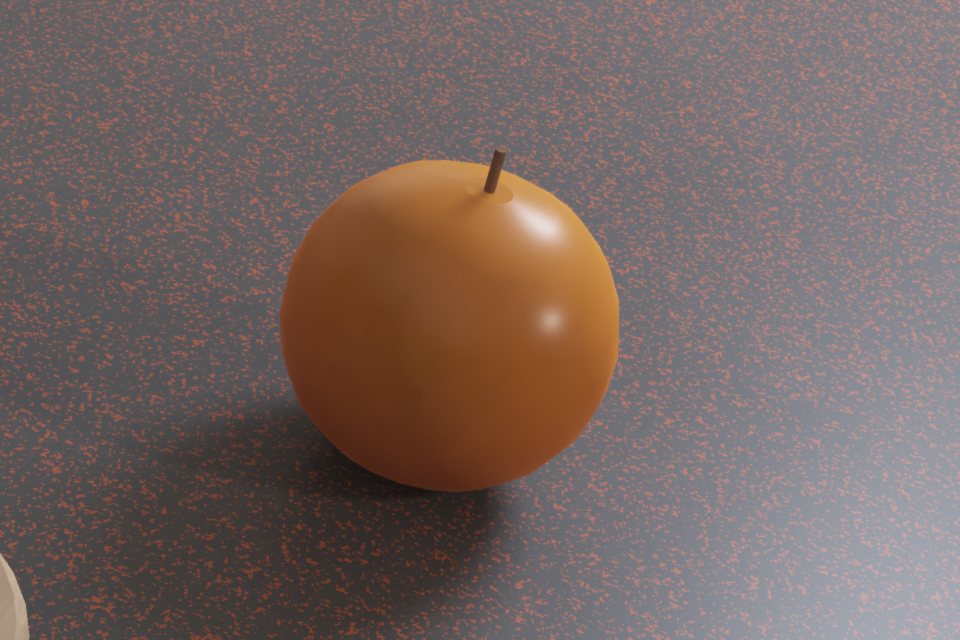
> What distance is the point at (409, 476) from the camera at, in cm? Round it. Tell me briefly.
58 centimetres, roughly.
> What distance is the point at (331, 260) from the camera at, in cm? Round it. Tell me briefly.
57 centimetres, roughly.
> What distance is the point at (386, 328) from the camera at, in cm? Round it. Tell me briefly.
56 centimetres, roughly.
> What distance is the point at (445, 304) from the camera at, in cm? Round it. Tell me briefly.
55 centimetres, roughly.
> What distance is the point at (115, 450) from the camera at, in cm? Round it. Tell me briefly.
58 centimetres, roughly.
